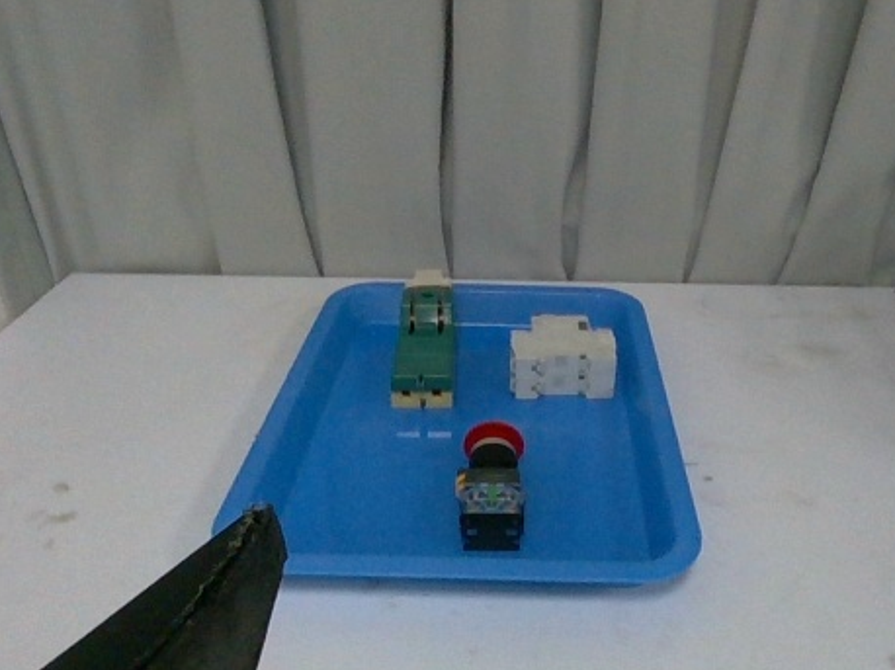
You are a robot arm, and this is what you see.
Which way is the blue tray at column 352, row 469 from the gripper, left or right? left
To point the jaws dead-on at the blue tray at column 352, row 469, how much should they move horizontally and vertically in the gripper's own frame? left 117 mm / down 259 mm
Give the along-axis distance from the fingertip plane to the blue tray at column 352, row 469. 335 mm
